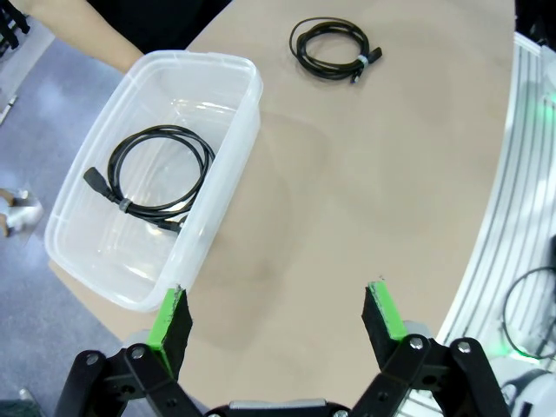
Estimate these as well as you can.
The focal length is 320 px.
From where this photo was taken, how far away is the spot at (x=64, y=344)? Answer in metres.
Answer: 1.345 m
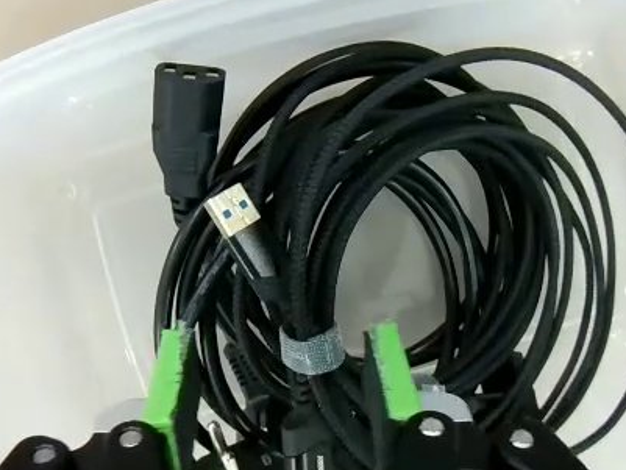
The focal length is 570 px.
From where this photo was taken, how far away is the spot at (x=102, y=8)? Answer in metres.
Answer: 0.255 m
